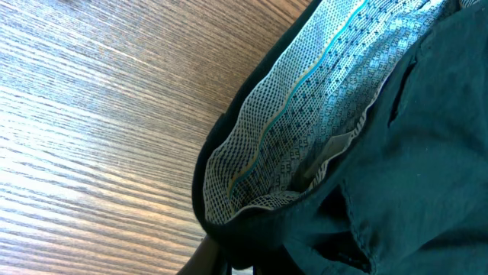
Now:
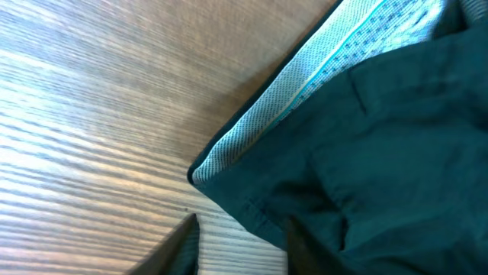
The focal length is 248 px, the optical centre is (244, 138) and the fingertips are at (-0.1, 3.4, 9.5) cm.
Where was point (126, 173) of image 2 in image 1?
[150, 205]
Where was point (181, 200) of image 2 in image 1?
[198, 231]
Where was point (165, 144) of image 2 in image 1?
[186, 179]
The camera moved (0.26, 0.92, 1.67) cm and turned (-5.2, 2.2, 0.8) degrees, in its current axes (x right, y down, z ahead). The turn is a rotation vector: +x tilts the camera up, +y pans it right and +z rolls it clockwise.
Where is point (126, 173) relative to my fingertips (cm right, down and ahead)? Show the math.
Same point in image 1: (150, 205)
Lens distortion: small
With the camera's turn undone = (150, 205) rotated by (5.2, -2.2, -0.8) degrees = (142, 184)
Shift in x = 142 - 126 = 16 px
Pixels from centre = 142 - 244 = -102 px
Depth = (focal length · move right - pixels from centre · move ahead) / shift = (248 · 0.26 - (-102) · 1.67) / 16 = (64.48 - (-170.34)) / 16 = 234.82 / 16 = 14.7 cm
Right of the camera = (x - centre x) · depth / focal length = (126 - 244) · 14.7 / 248 = -7.0 cm
Down from the camera = (y - centre y) · depth / focal length = (173 - 138) · 14.7 / 248 = 2.1 cm
Offset = (right, down, depth) - fingertips = (-7.0, 2.1, 14.7) - (-0.1, 3.4, 9.5) = (-6.9, -1.3, 5.2) cm
Between the fingers? no
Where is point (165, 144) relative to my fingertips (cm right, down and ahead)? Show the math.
Same point in image 1: (186, 179)
Lens distortion: small
With the camera's turn undone = (186, 179) rotated by (5.2, -2.2, -0.8) degrees = (177, 157)
Shift in y = 157 - 144 = 13 px
Pixels from centre = 157 - 138 = 19 px
Depth = (focal length · move down - pixels from centre · move ahead) / shift = (248 · 0.92 - 19 · 1.67) / 13 = (228.16 - 31.73) / 13 = 196.43 / 13 = 15.1 cm
Right of the camera = (x - centre x) · depth / focal length = (165 - 244) · 15.1 / 248 = -4.8 cm
Down from the camera = (y - centre y) · depth / focal length = (144 - 138) · 15.1 / 248 = 0.4 cm
Offset = (right, down, depth) - fingertips = (-4.8, 0.4, 15.1) - (-0.1, 3.4, 9.5) = (-4.7, -3.0, 5.6) cm
Between the fingers? no
